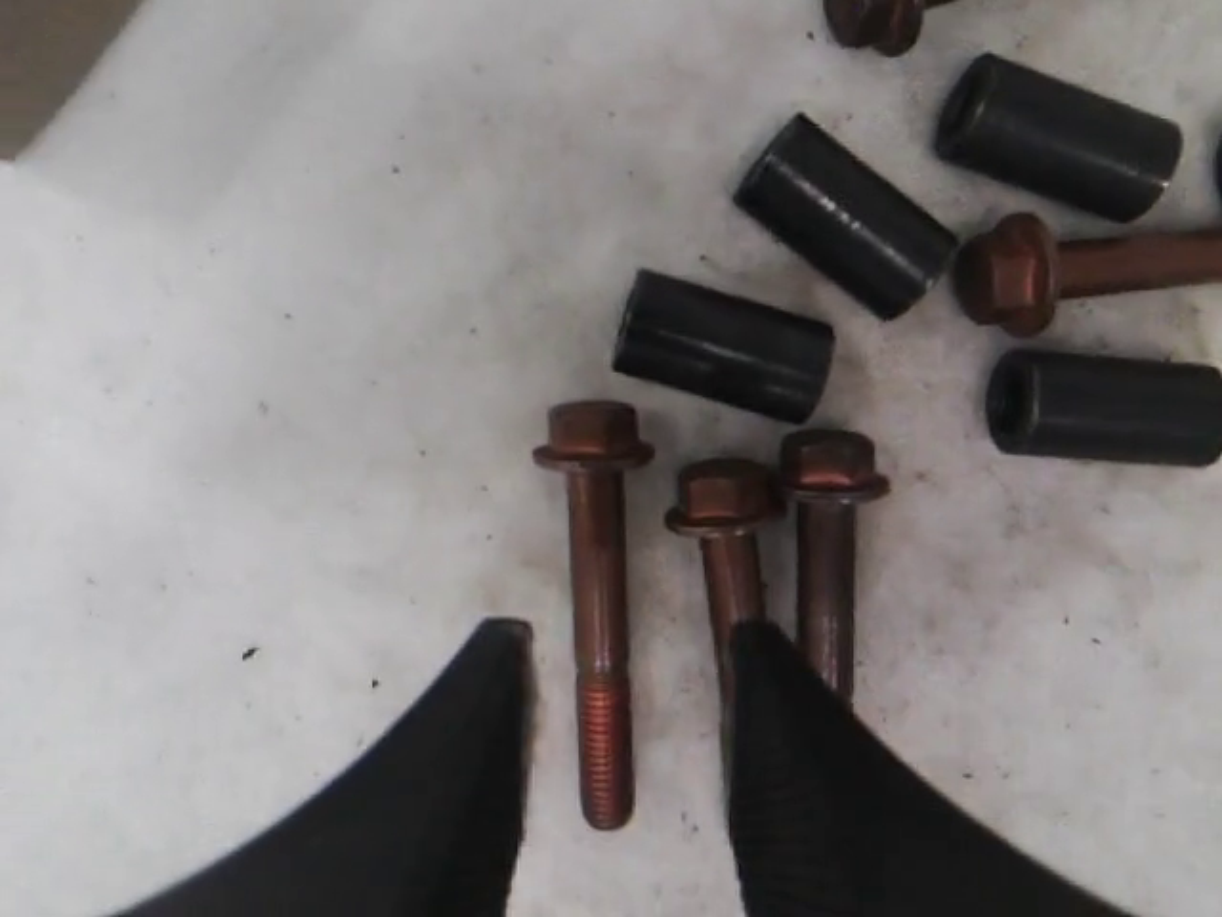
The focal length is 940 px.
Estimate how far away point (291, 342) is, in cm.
16.2
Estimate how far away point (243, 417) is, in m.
0.16
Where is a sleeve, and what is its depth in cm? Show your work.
Location: (724, 344)
Opposite edges: (621, 317), (827, 379)
Apparent size = sqrt((827 - 621)^2 + (379 - 317)^2) = 215 px
True size: about 3.4 cm
Distance from the camera = focal length * true size / apparent size = 940 * 3.4 / 215 = 14.9 cm
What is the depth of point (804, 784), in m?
0.08
